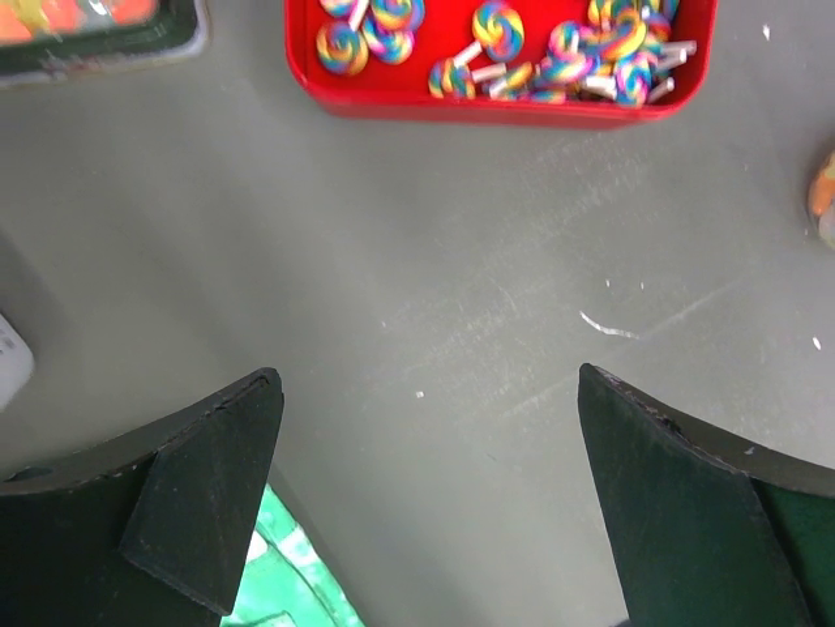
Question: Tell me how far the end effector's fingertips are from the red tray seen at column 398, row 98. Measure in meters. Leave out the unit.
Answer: 0.135

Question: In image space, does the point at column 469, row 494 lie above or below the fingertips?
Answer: below

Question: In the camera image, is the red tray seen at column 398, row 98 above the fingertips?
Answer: yes

